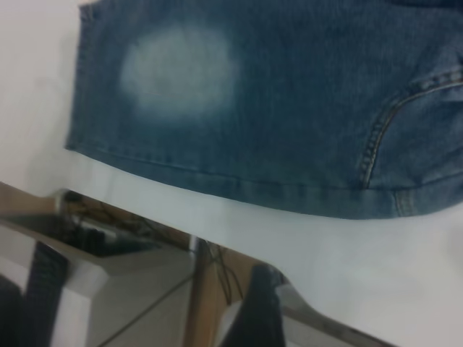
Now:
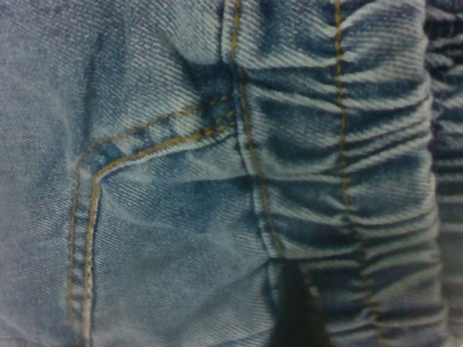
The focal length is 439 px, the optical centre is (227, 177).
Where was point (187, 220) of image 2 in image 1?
[442, 120]
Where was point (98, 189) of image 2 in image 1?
[399, 107]
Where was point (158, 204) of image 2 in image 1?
[430, 112]
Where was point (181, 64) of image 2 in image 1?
[459, 53]
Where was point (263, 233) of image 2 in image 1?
out of view
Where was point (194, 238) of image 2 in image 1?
[444, 128]
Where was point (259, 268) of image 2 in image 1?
out of view
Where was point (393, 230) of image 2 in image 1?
out of view
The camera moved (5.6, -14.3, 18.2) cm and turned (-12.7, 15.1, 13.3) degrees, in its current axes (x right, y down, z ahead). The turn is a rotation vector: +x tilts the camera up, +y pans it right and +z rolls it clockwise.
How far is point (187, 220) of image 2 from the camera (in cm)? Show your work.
Match in image 1: (442, 120)
Lens distortion: small
Without the rotation = (442, 120) rotated by (12.7, -15.1, -13.3) degrees = (293, -9)
Parallax in y = -9 - 220 = -229 px
Pixels from centre = -9 - 177 = -186 px
Depth = (focal length · move down - pixels from centre · move ahead) / parallax = (439 · (-14.3) - (-186) · 18.2) / (-229) = (-6277.7 - (-3385.2)) / (-229) = -2892.5 / (-229) = 12.6 cm
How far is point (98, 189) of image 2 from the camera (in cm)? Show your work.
Match in image 1: (399, 107)
Lens distortion: small
Without the rotation = (399, 107) rotated by (12.7, -15.1, -13.3) degrees = (251, -16)
Parallax in y = -16 - 189 = -205 px
Pixels from centre = -16 - 177 = -193 px
Depth = (focal length · move down - pixels from centre · move ahead) / parallax = (439 · (-14.3) - (-193) · 18.2) / (-205) = (-6277.7 - (-3512.6)) / (-205) = -2765.1 / (-205) = 13.5 cm
